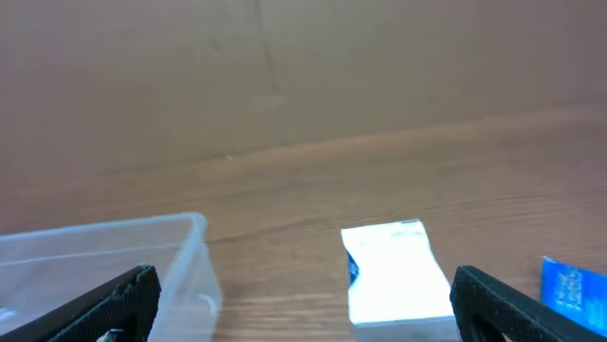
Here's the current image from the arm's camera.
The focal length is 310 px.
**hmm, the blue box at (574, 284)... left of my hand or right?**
right

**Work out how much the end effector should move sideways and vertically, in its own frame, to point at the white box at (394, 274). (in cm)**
right 7.8 cm, then down 11.7 cm

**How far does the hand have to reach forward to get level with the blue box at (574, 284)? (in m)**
approx. 0.103 m

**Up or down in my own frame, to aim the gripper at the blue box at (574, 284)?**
down

